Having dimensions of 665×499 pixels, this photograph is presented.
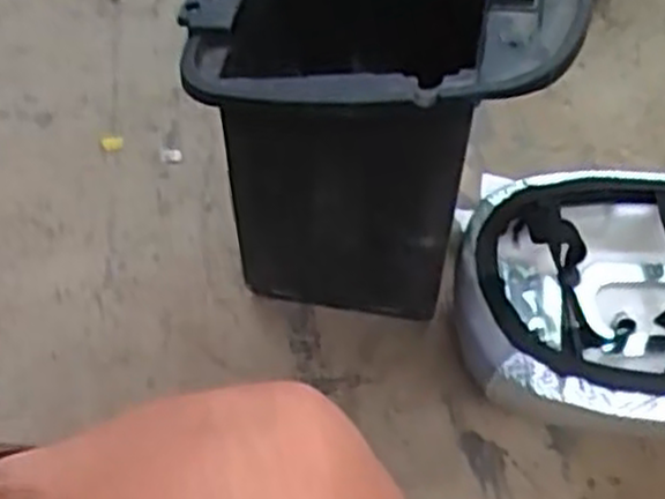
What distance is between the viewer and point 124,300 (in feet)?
2.989

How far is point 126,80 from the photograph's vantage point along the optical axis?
104.6 cm

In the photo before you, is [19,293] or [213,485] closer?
[213,485]

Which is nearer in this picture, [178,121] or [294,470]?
[294,470]

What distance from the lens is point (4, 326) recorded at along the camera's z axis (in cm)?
89.6

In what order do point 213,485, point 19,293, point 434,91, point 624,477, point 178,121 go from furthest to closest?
point 178,121
point 19,293
point 624,477
point 434,91
point 213,485

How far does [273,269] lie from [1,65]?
43.1 centimetres

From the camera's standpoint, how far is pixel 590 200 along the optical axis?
2.802ft

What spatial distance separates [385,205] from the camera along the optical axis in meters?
0.737

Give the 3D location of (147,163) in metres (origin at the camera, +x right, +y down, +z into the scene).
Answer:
(-0.198, -0.093, 0.999)

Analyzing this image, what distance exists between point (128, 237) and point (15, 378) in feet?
0.561

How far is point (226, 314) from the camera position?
0.897m

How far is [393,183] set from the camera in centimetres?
70.8

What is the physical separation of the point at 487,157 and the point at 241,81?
412 mm

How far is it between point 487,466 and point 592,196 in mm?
268

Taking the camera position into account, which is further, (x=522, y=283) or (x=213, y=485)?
(x=522, y=283)

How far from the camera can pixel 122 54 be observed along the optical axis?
1.058 metres

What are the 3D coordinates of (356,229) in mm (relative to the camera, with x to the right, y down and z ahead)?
(20, -17, 777)

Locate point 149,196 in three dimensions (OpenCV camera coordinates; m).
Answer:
(-0.189, -0.055, 0.968)

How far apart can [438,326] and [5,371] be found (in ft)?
1.330

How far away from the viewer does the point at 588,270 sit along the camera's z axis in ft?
2.764

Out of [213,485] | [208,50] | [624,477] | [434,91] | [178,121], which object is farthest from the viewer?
[178,121]

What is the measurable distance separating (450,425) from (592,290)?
18.0 centimetres
